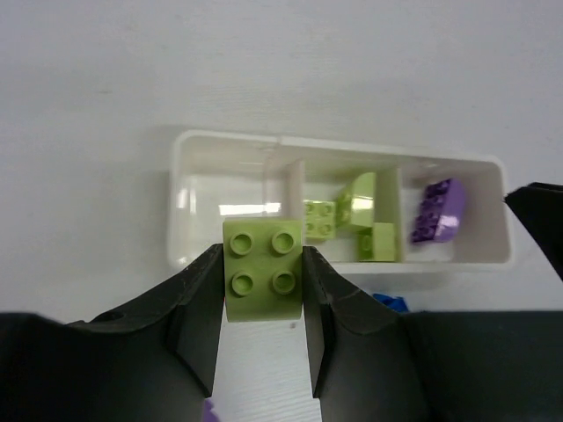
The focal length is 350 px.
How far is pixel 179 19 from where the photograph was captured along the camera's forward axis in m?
0.310

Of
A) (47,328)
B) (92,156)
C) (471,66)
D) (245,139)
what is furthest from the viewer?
(471,66)

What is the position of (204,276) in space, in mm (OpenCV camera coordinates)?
(-24, 18, 104)

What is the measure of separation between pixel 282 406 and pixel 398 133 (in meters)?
0.275

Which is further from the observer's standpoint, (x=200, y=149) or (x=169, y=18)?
(x=169, y=18)

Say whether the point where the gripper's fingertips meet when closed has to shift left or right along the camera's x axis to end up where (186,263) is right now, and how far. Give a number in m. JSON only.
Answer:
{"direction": "left", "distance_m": 0.062}

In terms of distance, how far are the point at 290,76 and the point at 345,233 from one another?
158 mm

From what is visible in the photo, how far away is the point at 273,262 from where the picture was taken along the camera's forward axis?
0.137 meters

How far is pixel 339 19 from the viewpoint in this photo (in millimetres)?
353

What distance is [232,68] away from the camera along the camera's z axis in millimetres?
315

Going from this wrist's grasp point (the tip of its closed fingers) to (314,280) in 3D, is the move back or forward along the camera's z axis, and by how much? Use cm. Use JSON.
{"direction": "back", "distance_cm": 4.5}

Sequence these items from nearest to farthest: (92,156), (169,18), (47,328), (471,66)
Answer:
1. (47,328)
2. (92,156)
3. (169,18)
4. (471,66)

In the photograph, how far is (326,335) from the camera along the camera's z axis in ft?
0.259

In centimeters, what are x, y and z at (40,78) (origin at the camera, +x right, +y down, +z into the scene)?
(-19.6, -11.0, 27.3)

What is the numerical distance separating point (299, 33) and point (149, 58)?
0.146 m

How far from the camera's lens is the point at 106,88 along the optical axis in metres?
0.285

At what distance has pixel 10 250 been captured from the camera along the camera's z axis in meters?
0.249

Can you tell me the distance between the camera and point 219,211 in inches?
11.38

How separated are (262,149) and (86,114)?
151 mm

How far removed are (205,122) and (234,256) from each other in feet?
0.650

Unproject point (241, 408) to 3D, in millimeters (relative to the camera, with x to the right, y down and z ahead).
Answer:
(-33, 152, 270)

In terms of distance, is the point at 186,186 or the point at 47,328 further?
the point at 186,186

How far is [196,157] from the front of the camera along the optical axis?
257 millimetres

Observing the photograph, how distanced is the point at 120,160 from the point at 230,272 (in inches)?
7.63

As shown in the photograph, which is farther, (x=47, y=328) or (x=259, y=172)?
(x=259, y=172)

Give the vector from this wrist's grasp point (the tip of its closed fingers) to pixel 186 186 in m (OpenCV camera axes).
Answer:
(-0.072, -0.040, 0.127)

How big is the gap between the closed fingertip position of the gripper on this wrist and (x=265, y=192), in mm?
156
